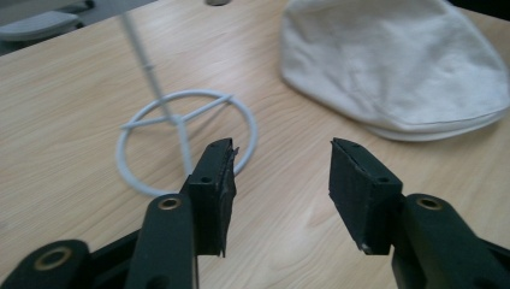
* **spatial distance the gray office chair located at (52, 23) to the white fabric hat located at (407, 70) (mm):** 1783
